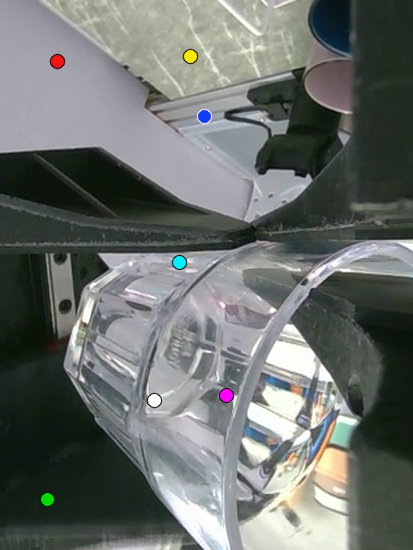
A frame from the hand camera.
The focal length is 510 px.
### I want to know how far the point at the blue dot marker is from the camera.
About 78.0 cm

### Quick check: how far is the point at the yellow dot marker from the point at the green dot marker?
About 59.9 cm

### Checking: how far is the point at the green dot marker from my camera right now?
About 16.4 cm

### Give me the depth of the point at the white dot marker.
About 11.6 cm

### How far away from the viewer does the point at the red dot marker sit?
About 69.0 cm

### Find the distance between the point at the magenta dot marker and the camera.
About 9.5 cm

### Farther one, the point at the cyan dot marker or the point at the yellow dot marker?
The point at the yellow dot marker

